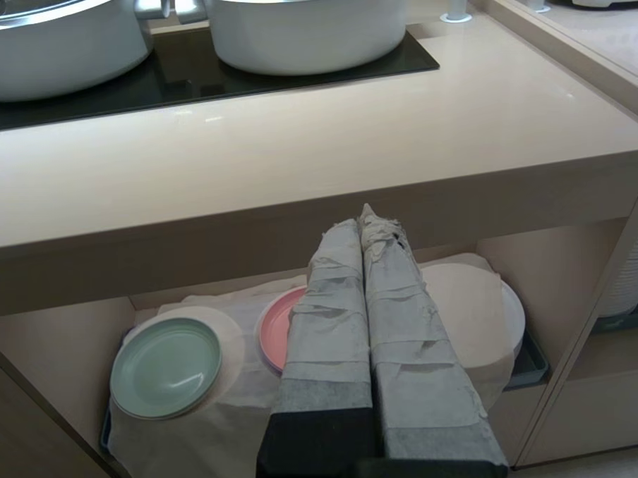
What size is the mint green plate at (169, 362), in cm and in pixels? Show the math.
Real size ≈ 18.8 cm
Opposite edges: (134, 416), (197, 321)
Size in pixels = sqrt((197 - 134)^2 + (416 - 321)^2) = 114 px
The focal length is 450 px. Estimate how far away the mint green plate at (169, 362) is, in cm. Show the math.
Distance = focal length * real size / size in pixels = 450 * 18.8 / 114 = 74.2 cm
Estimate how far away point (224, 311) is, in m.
0.885
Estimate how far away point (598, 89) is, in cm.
55.4
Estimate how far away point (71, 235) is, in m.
0.429
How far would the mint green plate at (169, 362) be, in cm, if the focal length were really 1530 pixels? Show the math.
Distance = focal length * real size / size in pixels = 1530 * 18.8 / 114 = 252.3 cm
